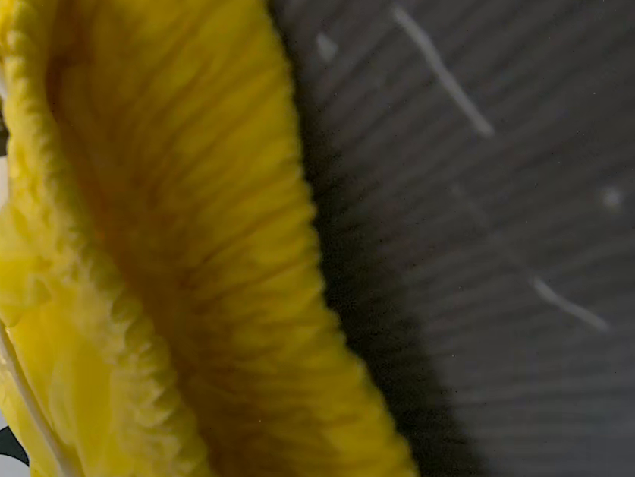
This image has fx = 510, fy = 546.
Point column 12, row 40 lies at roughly 2.6 inches from the camera.
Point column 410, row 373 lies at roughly 3.0 inches from the camera.
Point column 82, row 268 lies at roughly 2.5 inches from the camera.
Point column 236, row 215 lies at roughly 2.7 inches from the camera.
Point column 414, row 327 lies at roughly 2.9 inches from the camera.
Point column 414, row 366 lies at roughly 2.9 inches from the camera.
